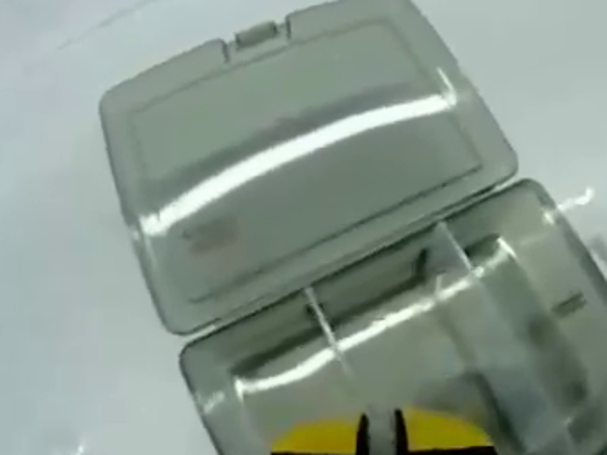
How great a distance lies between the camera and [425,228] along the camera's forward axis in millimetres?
138

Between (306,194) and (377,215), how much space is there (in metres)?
0.030

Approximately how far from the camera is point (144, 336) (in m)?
0.180

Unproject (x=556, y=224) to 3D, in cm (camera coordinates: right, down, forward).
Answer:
(10.5, -0.2, 13.3)

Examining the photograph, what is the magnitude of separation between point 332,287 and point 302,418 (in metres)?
0.063

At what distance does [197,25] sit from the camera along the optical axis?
0.295 meters

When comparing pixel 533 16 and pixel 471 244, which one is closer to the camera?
pixel 471 244

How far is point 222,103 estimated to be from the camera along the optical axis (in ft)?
0.541

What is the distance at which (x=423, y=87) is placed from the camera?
0.545ft

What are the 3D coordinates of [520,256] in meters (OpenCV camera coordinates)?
(0.106, 0.014, 0.163)

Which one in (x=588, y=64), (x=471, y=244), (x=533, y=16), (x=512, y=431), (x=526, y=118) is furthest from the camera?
(x=533, y=16)

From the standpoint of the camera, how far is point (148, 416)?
16.1 centimetres

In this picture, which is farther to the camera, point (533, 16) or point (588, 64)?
point (533, 16)

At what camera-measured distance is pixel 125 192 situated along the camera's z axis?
0.489 ft

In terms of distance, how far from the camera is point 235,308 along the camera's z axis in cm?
13.6

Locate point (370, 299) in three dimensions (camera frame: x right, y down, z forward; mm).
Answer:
(31, 33, 172)

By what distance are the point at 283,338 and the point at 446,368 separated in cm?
7.7

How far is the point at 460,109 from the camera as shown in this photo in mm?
161

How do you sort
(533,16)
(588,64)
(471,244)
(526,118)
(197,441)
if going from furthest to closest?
1. (533,16)
2. (588,64)
3. (526,118)
4. (471,244)
5. (197,441)

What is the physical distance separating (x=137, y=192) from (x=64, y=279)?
0.103 m

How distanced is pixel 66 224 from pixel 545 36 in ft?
1.345

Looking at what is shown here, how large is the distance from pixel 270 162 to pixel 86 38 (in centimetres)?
33.9

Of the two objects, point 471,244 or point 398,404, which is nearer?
point 398,404
